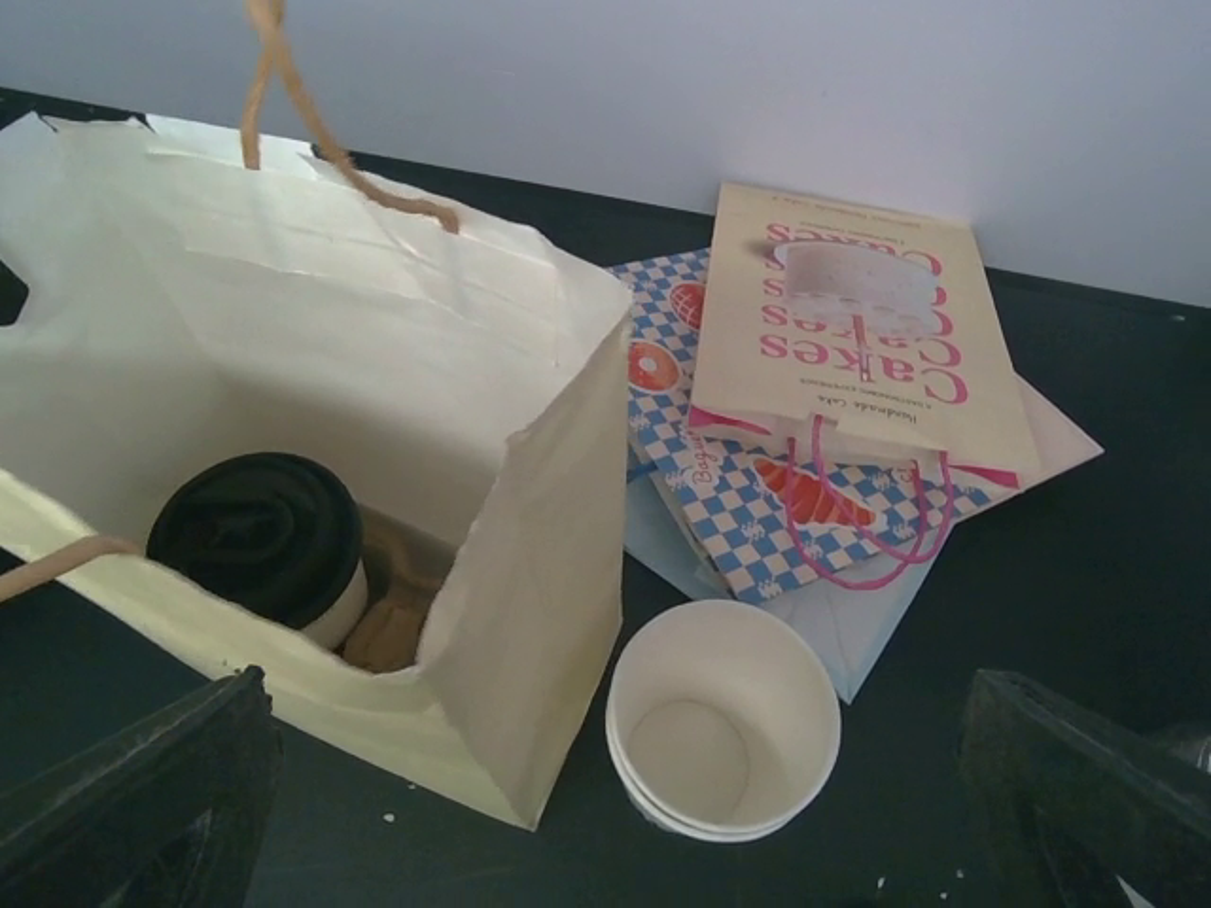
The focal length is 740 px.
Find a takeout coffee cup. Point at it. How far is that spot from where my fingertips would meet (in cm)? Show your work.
Where the fingertips would meet: pixel (619, 714), depth ≈ 9.6 cm
Takeout coffee cup: pixel (721, 708), depth ≈ 37.8 cm
Ahead = object depth - fingertip depth = 37.8 - 9.6 = 28.2 cm
Right of the fingertips ≈ 6.1 cm
Down from the fingertips ≈ 9.6 cm
Distance = sqrt(ahead^2 + right^2 + down^2) = sqrt(28.2^2 + 6.1^2 + 9.6^2) = 30.4 cm
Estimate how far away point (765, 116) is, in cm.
56.4
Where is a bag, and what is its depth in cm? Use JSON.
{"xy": [220, 311], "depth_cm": 30.9}
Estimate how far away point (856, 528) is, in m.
0.422
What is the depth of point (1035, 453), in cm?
43.9
